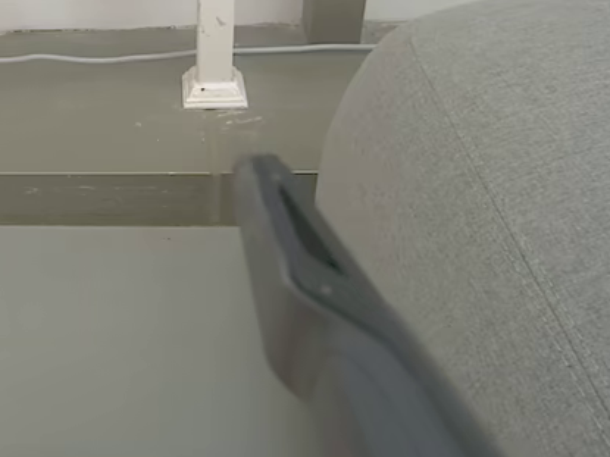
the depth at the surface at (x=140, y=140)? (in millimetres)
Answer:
Around 774 mm.
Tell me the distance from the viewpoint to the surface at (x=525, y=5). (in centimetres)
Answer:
Around 47.4 cm.
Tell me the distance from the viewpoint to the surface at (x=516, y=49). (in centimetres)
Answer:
Around 43.4 cm.
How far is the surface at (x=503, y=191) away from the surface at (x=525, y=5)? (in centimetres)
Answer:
Around 16.4 cm.
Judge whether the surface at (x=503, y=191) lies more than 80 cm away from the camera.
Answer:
No.
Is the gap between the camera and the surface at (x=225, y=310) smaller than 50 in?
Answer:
Yes.
